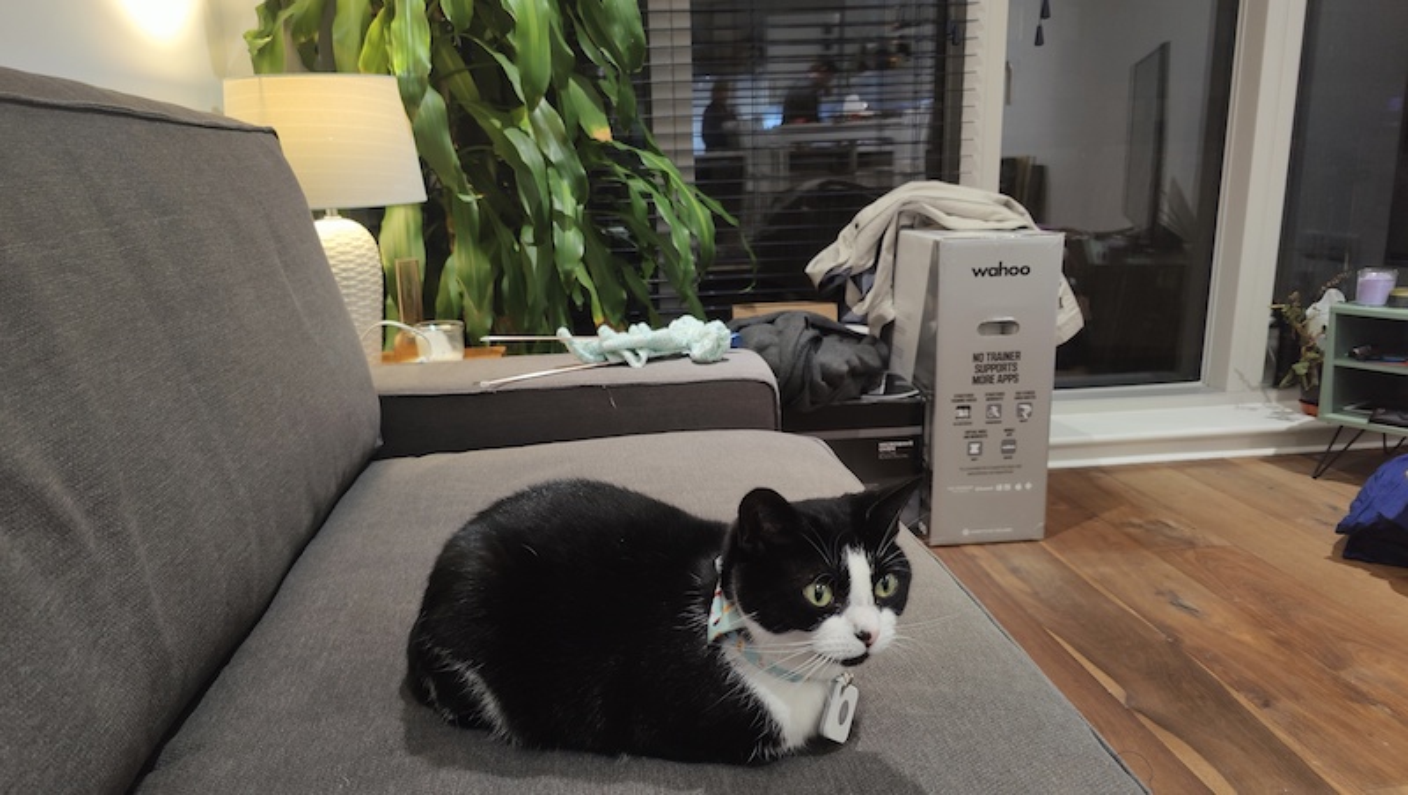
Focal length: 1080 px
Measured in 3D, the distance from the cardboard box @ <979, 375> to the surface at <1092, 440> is 0.70 m.
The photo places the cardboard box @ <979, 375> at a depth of 2.17 m.
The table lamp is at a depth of 1.77 m.
